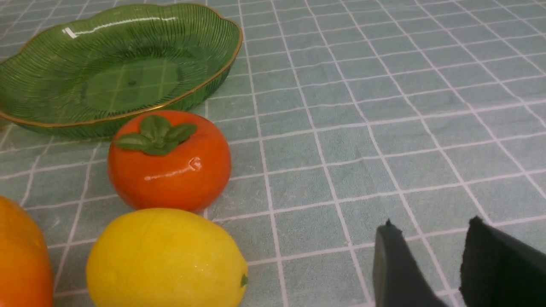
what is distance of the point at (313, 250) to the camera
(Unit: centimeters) 26.0 cm
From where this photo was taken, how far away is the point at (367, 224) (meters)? 0.274 m
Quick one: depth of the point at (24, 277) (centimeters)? 19.4 cm
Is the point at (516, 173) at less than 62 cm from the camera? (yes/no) yes
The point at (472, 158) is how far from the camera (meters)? 0.315 m
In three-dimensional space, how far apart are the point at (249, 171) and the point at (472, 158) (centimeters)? 18.2 cm
